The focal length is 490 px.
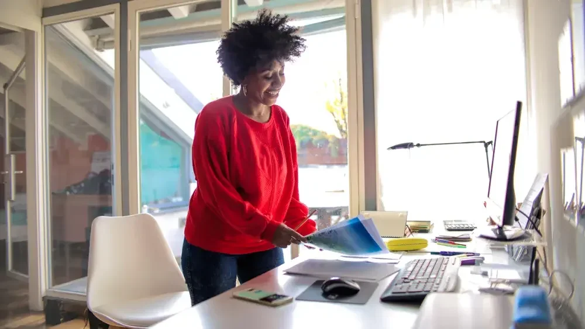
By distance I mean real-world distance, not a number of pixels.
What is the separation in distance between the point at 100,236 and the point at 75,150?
1999 millimetres

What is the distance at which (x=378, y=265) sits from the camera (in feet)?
5.08

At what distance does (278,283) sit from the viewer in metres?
1.37

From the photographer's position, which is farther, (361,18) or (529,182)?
(361,18)

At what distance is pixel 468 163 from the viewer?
2.61 metres

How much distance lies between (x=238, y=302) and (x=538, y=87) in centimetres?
158

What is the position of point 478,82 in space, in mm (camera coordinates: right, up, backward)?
(980, 435, -2580)

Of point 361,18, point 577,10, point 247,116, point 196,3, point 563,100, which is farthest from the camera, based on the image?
point 196,3

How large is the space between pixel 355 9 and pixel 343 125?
0.69m

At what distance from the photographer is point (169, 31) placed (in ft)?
11.8

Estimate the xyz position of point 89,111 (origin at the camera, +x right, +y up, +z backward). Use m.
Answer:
(-1.65, 0.43, -3.97)

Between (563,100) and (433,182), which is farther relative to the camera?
(433,182)

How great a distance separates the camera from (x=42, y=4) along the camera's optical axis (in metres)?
3.90

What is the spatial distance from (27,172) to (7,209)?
56 centimetres

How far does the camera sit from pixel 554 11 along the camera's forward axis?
1416mm

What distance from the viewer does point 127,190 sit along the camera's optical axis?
3627 mm

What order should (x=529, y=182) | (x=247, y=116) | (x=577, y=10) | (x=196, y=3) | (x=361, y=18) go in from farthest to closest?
(x=196, y=3), (x=361, y=18), (x=529, y=182), (x=247, y=116), (x=577, y=10)

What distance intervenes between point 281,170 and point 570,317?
3.35ft

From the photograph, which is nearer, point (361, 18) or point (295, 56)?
point (295, 56)

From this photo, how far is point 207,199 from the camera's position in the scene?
1574 mm

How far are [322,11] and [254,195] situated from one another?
1775mm

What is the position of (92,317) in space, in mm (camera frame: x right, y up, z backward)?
(-879, -672, -2150)

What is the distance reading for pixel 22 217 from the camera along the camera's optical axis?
414 cm
